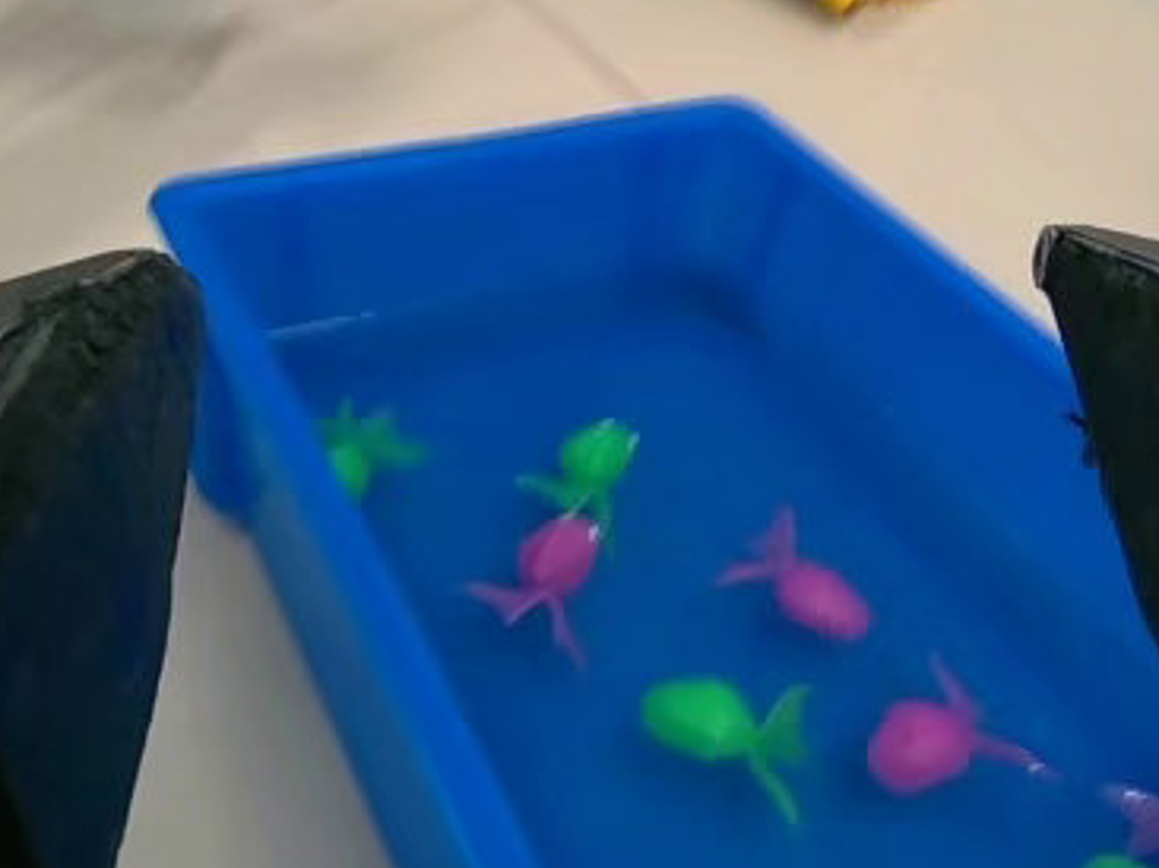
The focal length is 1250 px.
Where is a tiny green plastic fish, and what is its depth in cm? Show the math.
Pixel: (701, 717)
Endpoints: (673, 748), (803, 754)
Size in the image = sqrt((803 - 673)^2 + (754 - 748)^2) = 130 px
Physical size ≈ 2.9 cm
Depth = focal length * physical size / size in the image = 1250 * 2.9 / 130 = 27.9 cm
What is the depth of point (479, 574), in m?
0.303
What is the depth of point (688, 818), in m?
0.257
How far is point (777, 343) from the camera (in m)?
0.387
